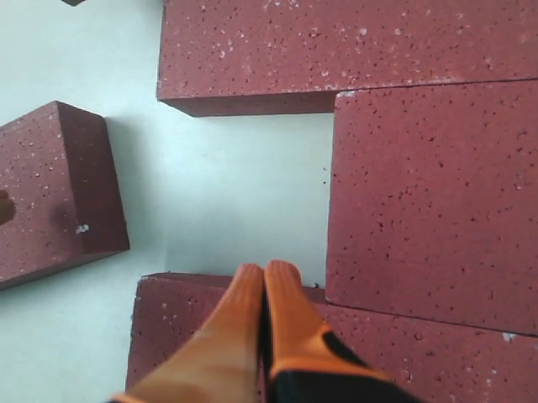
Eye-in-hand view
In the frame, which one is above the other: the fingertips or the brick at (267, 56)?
the brick at (267, 56)
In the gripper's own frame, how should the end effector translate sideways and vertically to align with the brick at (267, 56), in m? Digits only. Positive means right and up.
[0.002, 0.056]
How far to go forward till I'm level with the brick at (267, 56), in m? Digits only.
0.173
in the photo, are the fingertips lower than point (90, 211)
yes
